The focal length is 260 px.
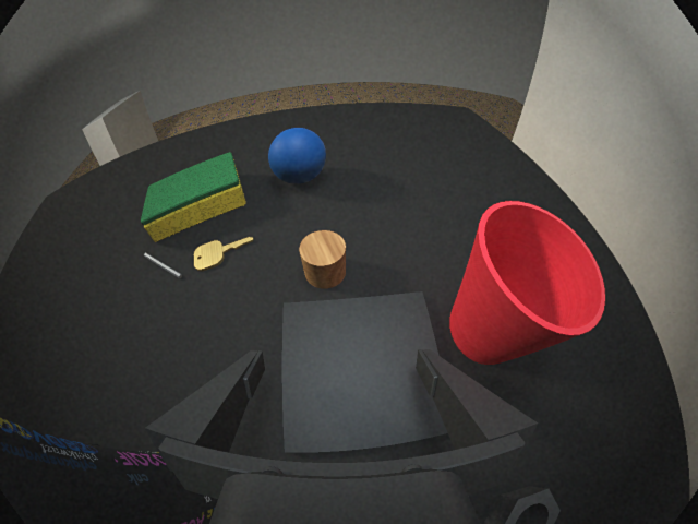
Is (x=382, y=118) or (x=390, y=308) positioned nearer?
(x=390, y=308)

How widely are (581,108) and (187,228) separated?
2.209ft

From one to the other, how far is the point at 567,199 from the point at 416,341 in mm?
312

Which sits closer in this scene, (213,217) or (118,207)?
(213,217)

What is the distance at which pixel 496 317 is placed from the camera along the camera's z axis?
0.098 metres

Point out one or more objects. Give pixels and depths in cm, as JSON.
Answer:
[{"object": "key", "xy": [215, 253], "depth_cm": 19.4}, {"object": "cylinder", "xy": [323, 259], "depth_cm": 16.0}, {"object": "tile", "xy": [356, 373], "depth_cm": 13.7}, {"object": "ball", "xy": [297, 155], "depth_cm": 21.0}, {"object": "sponge", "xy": [192, 197], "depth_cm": 19.8}, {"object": "cup", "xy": [533, 277], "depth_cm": 13.9}]

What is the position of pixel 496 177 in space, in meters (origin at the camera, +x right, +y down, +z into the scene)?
(0.183, -0.104, 0.273)

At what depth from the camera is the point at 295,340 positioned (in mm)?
149

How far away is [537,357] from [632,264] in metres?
0.395

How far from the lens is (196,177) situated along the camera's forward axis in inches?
8.57

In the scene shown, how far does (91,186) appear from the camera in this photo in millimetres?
301

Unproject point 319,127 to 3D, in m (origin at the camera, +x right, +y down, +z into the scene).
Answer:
(-0.044, -0.197, 0.343)

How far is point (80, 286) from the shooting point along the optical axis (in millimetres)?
172

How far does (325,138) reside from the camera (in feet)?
1.045

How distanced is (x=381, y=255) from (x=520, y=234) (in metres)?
0.103

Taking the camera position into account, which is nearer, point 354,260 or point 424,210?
point 354,260

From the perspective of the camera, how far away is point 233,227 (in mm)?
216

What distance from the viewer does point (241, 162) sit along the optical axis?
0.287 metres
